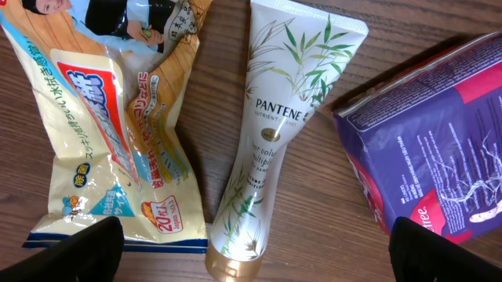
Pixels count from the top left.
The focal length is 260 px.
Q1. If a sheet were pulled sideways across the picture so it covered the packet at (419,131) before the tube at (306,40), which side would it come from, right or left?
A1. Right.

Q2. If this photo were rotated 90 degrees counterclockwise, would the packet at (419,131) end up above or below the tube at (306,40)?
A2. Above.

